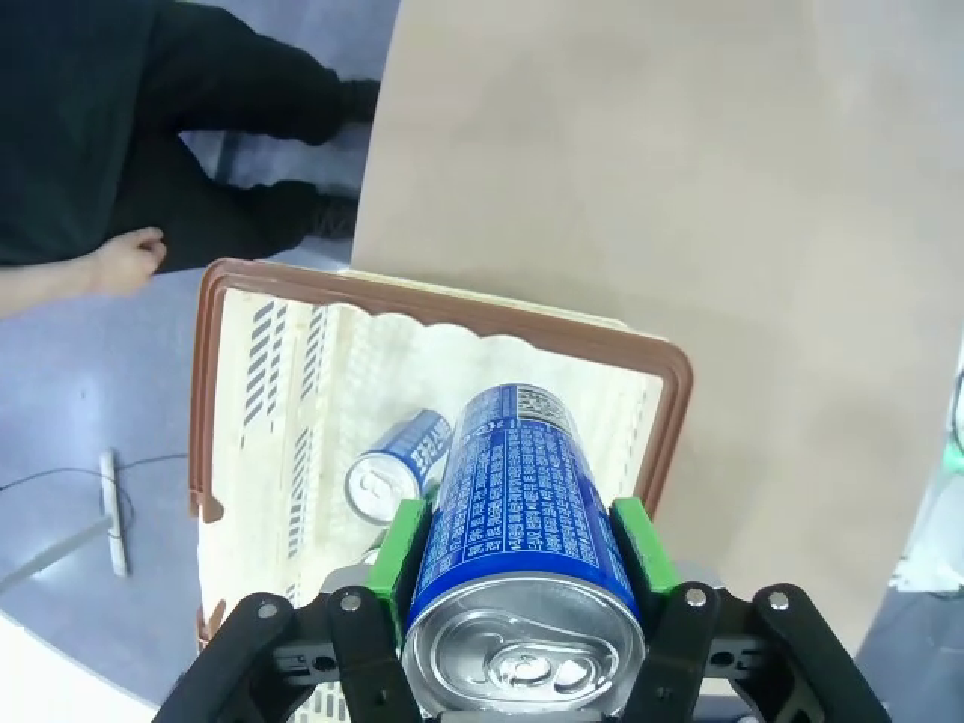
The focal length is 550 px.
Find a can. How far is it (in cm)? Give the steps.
Pixel: (389, 475)
Endpoints: (378, 441), (423, 491)
Apparent span = √((423 - 378)² + (491 - 441)²) = 67 px
Real span ≈ 4.5 cm
Distance from the camera = focal length × real span / apparent span = 550 × 4.5 / 67 = 36.9 cm
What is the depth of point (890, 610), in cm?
124.5
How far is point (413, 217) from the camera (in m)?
0.443
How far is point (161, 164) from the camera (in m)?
0.598
